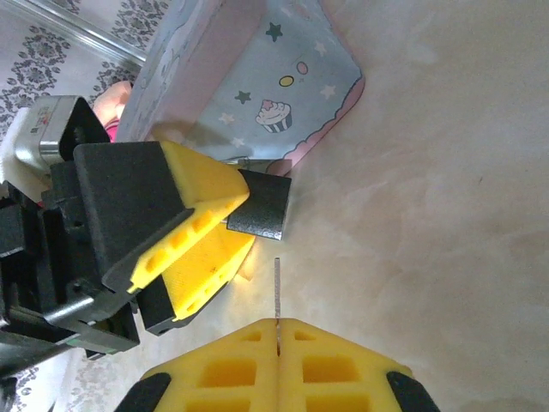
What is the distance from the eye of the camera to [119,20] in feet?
2.16

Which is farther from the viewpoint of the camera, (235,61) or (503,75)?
(235,61)

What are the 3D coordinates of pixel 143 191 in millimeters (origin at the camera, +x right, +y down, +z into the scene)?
(-48, -5, 122)

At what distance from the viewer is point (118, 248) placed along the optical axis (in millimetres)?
111

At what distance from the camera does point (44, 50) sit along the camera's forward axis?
26.14 inches

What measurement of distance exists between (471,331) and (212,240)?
129 mm

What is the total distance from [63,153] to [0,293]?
0.08 meters

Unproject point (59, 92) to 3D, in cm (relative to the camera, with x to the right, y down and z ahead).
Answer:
(-44.0, -23.1, 67.5)

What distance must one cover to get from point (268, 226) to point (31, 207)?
9.8cm

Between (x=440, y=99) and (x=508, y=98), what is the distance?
2.3cm

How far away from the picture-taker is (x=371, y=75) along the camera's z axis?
154mm

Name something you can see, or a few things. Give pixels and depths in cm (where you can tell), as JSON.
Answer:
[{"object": "pale blue cartoon tin", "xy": [257, 77], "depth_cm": 13.5}, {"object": "small dark grey padlock", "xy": [262, 204], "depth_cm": 16.0}, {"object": "key", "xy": [277, 287]}]

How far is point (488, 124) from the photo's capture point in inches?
4.05

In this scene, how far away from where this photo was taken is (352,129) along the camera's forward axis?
0.15 metres

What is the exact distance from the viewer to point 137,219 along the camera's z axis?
0.12 metres

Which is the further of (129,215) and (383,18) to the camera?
(383,18)

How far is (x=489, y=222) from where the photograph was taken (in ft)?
0.31
